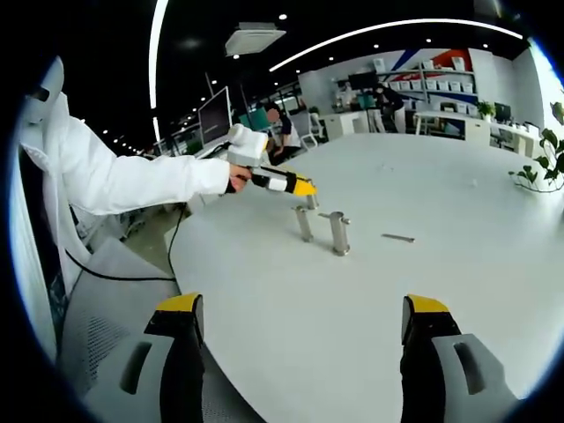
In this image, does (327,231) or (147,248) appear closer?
(327,231)

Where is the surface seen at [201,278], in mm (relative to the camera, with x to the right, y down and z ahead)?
(-164, 113, 294)

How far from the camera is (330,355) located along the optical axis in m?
0.147

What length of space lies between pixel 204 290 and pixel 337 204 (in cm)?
31.1

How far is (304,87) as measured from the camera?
4765 millimetres

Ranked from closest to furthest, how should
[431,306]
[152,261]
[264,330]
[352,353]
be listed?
[431,306], [352,353], [264,330], [152,261]

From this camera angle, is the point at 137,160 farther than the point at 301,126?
No

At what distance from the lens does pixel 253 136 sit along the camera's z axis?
0.309 m

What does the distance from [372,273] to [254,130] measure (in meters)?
1.933

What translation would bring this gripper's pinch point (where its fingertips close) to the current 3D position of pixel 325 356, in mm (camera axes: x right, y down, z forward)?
(29, 79, 22)

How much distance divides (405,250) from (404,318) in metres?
0.179

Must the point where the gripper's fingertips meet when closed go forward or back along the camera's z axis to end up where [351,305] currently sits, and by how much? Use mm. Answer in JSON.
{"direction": "forward", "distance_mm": 66}

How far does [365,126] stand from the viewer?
336.9 cm

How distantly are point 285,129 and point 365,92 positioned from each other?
242.0 centimetres

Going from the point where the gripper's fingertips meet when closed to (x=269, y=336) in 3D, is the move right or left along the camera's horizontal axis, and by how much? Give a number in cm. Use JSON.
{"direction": "left", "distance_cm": 3.1}

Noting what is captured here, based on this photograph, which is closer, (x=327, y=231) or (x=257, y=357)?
(x=257, y=357)

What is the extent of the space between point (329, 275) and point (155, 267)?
0.338 metres

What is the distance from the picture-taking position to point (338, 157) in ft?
2.258

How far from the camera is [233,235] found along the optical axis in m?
0.394

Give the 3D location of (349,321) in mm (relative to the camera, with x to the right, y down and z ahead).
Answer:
(62, 115, 176)

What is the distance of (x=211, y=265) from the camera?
0.321 meters

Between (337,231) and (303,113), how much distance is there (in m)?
2.950

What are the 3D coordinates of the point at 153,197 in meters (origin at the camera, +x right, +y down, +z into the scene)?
(-0.230, -0.030, 0.248)

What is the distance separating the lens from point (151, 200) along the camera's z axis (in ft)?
0.810

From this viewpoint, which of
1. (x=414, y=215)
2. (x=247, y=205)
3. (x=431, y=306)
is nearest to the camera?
(x=431, y=306)

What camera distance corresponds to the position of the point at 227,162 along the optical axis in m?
0.321

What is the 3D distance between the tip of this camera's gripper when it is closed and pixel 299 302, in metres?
0.101
